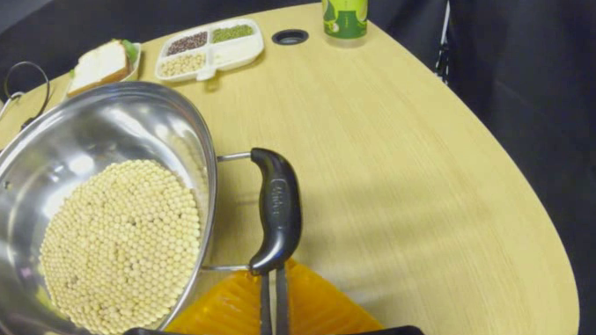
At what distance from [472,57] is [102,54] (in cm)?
83.0

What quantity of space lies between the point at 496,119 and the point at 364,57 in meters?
0.48

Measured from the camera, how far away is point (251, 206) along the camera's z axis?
0.21 metres

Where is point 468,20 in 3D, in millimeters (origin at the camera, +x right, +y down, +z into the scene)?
(451, -407, 528)

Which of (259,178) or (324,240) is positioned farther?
(259,178)

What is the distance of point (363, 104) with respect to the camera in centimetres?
27.0

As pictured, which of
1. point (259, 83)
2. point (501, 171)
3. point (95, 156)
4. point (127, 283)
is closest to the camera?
point (127, 283)

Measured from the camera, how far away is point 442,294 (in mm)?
154

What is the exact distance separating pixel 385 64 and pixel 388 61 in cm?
1.0

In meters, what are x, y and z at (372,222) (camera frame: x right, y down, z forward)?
(0.054, 0.045, 0.194)

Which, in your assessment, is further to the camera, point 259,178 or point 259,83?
point 259,83

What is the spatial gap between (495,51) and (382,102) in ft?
1.64

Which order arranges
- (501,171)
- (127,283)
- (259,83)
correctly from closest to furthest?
1. (127,283)
2. (501,171)
3. (259,83)

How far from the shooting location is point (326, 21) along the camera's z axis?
12.57 inches

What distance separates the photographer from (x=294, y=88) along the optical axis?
29.7 centimetres

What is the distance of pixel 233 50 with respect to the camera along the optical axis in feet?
1.15

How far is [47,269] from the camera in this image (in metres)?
0.17

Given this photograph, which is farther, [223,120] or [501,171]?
[223,120]

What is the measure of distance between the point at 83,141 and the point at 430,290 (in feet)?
1.11

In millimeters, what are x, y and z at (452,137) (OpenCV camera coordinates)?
(143, -29, 232)

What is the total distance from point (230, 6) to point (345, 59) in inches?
15.74

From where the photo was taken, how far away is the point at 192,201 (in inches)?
7.95

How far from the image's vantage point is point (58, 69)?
474 mm
